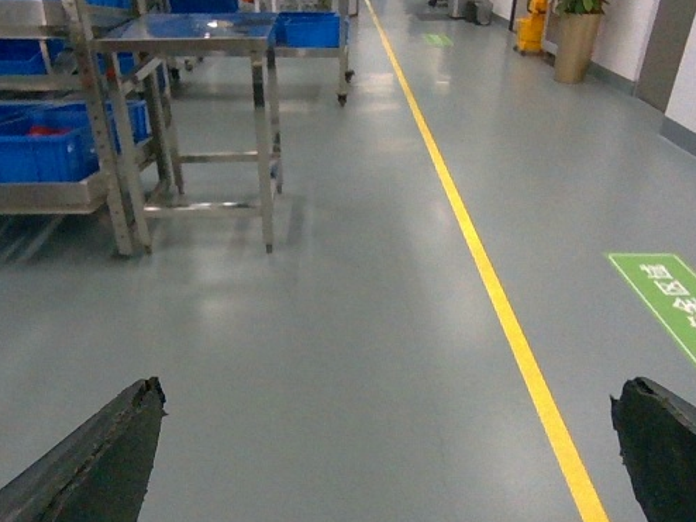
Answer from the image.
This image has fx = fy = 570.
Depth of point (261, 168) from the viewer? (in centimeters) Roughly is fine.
Estimated at 201 centimeters.
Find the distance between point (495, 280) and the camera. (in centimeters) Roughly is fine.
Depth: 202 centimeters.
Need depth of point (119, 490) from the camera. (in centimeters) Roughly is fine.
Depth: 8 centimeters.
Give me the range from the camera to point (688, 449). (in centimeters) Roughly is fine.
8 centimeters or so.
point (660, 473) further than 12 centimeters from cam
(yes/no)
No.
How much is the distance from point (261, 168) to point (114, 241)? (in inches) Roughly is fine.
roughly 28 inches
